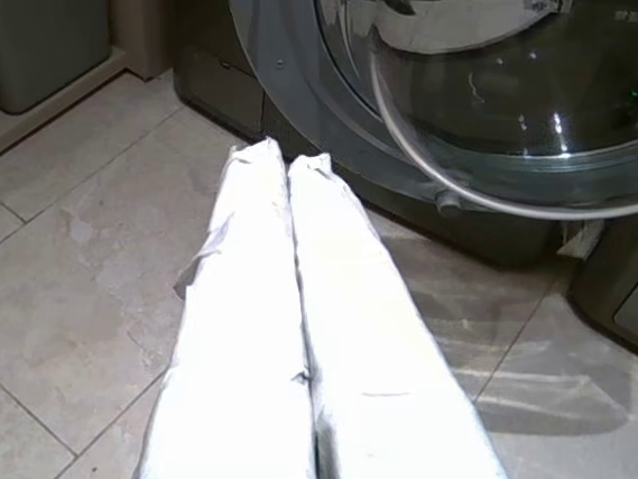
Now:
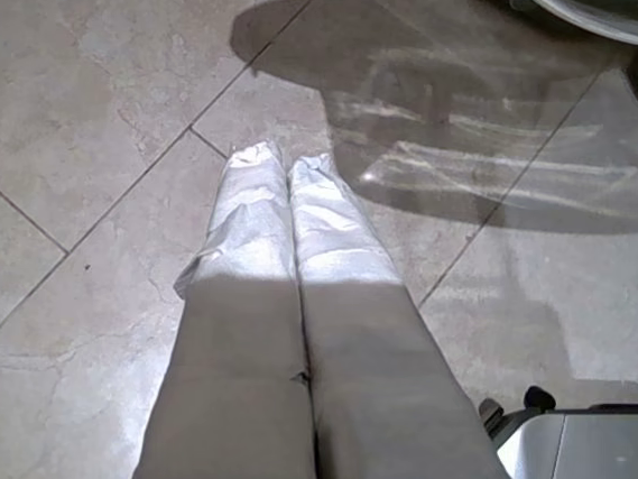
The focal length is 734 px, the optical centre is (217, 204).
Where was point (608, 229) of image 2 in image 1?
[572, 431]
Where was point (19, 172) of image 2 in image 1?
[38, 384]
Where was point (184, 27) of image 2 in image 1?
[186, 265]
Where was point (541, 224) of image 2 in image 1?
[510, 427]
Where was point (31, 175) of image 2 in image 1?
[48, 387]
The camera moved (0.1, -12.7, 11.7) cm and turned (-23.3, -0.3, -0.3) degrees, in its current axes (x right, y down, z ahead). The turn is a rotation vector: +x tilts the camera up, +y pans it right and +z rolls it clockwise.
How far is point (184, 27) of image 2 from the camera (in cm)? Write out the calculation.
Match in image 1: (186, 265)
Lens distortion: small
Without the rotation = (186, 265) rotated by (23.3, 0.3, 0.3) degrees = (189, -42)
Shift in y = -42 - 27 = -69 px
Pixels from centre = -42 - 204 = -246 px
Depth = (focal length * move down - pixels from centre * move ahead) / shift = (734 * (-12.7) - (-246) * 11.7) / (-69) = (-9321.8 - (-2878.2)) / (-69) = -6443.6 / (-69) = 93.4 cm
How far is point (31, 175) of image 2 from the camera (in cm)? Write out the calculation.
Match in image 1: (48, 387)
Lens distortion: small
Without the rotation = (48, 387) rotated by (23.3, 0.3, 0.3) degrees = (55, 83)
Shift in y = 83 - 175 = -92 px
Pixels from centre = 83 - 204 = -121 px
Depth = (focal length * move down - pixels from centre * move ahead) / shift = (734 * (-12.7) - (-121) * 11.7) / (-92) = (-9321.8 - (-1415.7)) / (-92) = -7906.1 / (-92) = 85.9 cm
